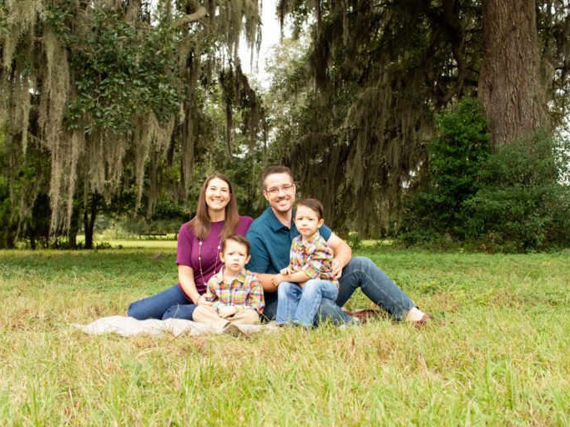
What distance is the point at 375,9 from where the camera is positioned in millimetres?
11862

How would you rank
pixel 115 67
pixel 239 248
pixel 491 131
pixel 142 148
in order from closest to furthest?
1. pixel 239 248
2. pixel 115 67
3. pixel 142 148
4. pixel 491 131

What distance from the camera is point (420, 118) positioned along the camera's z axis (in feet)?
36.5

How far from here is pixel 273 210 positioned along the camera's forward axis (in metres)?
3.24

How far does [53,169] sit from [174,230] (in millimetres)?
22245

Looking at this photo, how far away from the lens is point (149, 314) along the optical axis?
3238mm

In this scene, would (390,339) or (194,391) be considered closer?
(194,391)

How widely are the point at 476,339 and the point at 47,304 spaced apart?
3.28 metres

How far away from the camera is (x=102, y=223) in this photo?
46139 mm

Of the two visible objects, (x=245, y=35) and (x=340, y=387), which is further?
(x=245, y=35)

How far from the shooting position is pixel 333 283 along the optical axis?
301 centimetres

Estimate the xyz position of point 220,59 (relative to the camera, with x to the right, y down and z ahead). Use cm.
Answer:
(-139, -332, 954)

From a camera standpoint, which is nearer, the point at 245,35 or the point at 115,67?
the point at 115,67

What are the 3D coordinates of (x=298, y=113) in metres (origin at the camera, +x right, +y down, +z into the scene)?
(0.45, -3.43, 15.19)

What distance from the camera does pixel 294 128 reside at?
1510cm

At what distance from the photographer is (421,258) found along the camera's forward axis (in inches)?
325

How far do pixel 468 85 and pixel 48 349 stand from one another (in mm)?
12794

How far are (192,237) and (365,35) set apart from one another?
1026cm

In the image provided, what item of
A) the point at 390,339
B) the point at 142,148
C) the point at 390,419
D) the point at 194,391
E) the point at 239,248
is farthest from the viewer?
the point at 142,148

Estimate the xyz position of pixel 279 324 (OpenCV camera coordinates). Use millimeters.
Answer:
(-39, 718, 2865)

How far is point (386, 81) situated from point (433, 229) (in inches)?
154

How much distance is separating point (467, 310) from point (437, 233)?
780cm

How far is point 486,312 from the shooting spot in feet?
10.2
